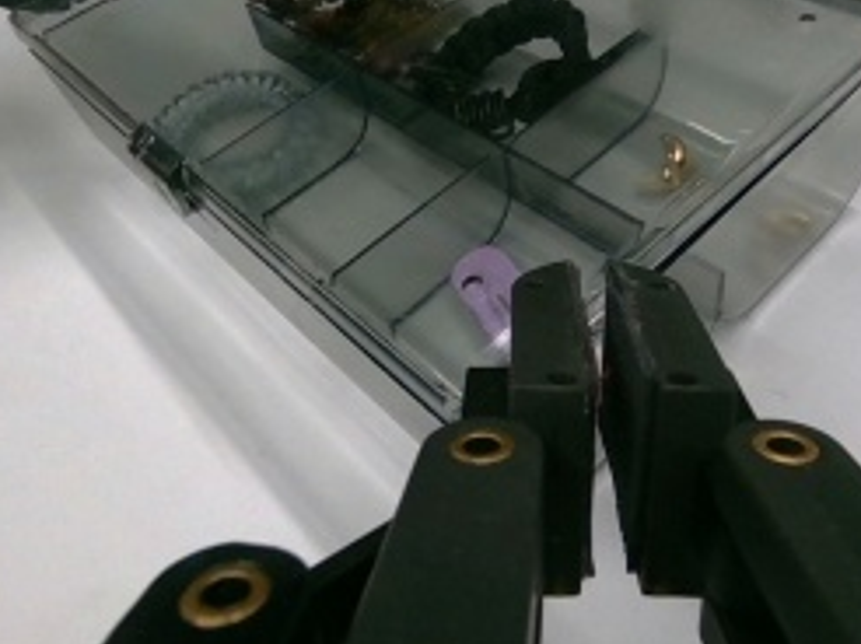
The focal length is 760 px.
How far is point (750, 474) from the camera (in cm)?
6.6
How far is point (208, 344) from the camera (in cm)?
18.7
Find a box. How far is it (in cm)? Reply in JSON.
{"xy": [666, 78], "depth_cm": 20.9}
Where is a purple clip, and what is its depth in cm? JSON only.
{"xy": [484, 274], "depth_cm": 18.2}
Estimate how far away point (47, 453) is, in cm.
17.4
